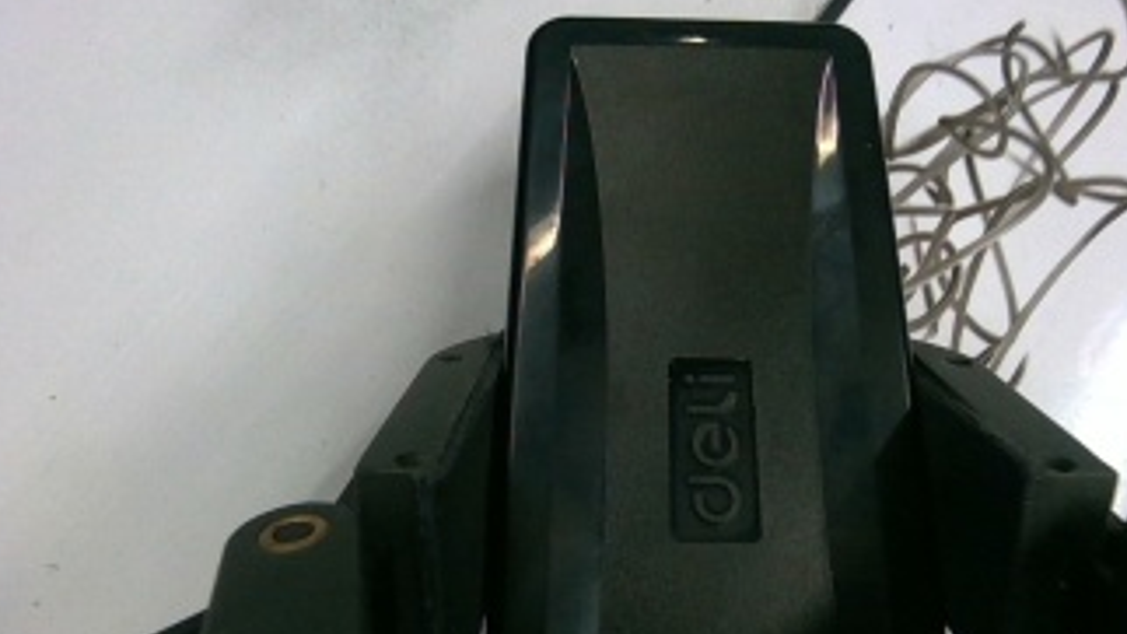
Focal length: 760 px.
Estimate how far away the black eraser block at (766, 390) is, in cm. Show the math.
Real size ≈ 4.2 cm
Edges: (512, 390), (908, 390)
Apparent size = 908 − 512 = 396 px
Depth = focal length × real size / apparent size = 760 × 4.2 / 396 = 8.1 cm
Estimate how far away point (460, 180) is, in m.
0.141
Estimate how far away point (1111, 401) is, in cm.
12.3
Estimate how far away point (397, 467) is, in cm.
6.5
